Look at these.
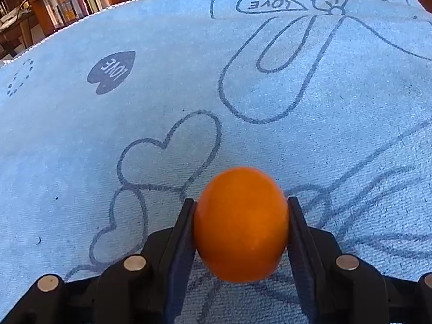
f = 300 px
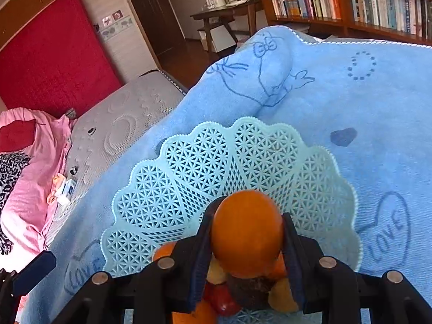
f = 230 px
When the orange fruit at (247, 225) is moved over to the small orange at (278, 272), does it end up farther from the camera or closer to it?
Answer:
farther
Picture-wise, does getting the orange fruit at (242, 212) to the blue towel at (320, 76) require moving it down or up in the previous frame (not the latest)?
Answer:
up
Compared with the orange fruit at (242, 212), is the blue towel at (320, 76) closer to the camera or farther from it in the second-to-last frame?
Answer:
farther
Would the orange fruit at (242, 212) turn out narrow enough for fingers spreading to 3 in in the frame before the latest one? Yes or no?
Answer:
yes
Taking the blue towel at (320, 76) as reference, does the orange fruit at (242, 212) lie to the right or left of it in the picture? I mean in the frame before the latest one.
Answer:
left
